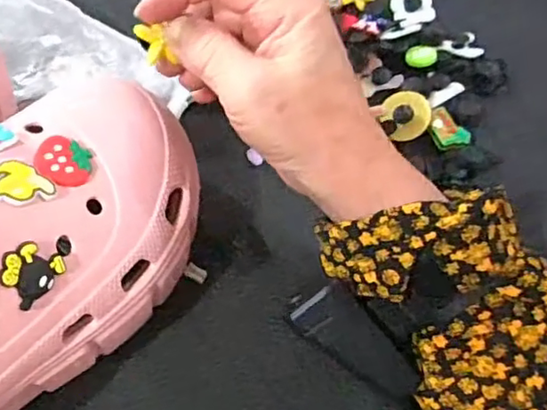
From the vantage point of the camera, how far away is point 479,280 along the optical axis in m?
0.26

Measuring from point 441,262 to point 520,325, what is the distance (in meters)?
0.05

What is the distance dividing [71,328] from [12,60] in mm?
207

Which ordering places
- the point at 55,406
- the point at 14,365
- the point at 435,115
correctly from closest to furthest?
1. the point at 14,365
2. the point at 55,406
3. the point at 435,115

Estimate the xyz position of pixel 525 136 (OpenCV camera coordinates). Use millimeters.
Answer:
(278, -71, 741)

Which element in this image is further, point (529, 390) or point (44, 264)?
point (529, 390)

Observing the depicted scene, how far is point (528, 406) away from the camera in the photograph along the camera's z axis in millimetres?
273

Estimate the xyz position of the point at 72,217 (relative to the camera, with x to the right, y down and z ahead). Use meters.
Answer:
(-0.090, 0.006, 0.257)

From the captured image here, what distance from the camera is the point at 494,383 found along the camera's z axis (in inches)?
10.79

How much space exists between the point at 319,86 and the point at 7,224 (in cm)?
14.1

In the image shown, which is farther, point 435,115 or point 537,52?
point 537,52

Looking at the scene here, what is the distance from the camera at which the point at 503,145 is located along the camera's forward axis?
766 mm

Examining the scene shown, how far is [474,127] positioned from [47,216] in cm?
27.3

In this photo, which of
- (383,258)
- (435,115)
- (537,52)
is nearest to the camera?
(383,258)

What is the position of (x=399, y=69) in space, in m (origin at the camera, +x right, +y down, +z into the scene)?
(0.076, -0.083, 0.407)

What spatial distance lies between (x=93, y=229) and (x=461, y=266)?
158mm

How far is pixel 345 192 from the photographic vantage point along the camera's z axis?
0.27 meters

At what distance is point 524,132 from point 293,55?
55.2 centimetres

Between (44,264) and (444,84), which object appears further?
(444,84)

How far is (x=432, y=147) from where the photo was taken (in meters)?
0.39

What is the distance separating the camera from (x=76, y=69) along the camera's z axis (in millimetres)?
375

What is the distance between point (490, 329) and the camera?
0.902 ft

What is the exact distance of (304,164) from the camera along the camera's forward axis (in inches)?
10.40
